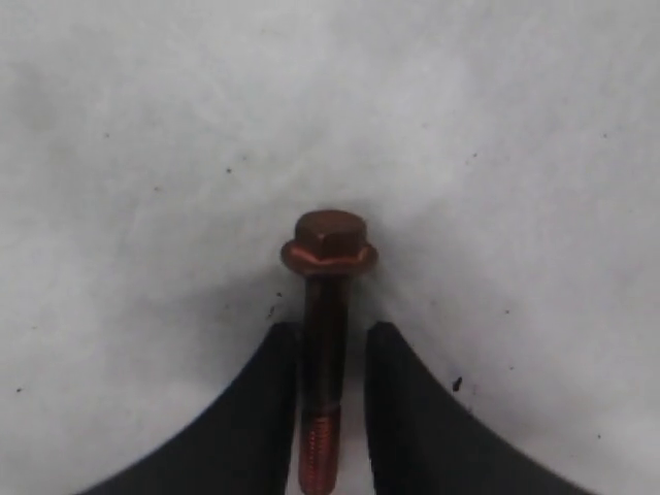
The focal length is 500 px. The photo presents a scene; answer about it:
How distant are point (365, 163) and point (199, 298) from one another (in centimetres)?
5.2

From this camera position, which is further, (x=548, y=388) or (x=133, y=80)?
(x=548, y=388)

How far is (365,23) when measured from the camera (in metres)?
0.107

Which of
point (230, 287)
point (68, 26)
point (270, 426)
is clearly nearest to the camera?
point (270, 426)

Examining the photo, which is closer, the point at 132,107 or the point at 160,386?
the point at 132,107

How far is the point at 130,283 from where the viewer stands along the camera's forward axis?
4.71 inches

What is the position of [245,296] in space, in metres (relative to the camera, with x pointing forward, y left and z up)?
(0.124, 0.023, -0.018)

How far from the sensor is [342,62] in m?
0.109

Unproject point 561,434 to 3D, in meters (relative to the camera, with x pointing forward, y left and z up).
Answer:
(0.147, -0.065, -0.061)

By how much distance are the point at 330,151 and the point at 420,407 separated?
0.060 meters

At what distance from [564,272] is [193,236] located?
94mm

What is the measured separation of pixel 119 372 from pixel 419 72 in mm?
103

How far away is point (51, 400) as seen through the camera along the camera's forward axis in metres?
0.127

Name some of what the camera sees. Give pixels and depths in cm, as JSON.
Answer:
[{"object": "copper-coloured bolt", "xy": [327, 257], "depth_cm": 10.6}]

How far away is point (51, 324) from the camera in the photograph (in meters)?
0.121

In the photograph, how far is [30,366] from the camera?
0.124 metres

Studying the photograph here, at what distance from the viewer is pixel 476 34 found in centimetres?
11.0

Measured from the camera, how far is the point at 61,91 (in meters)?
0.105
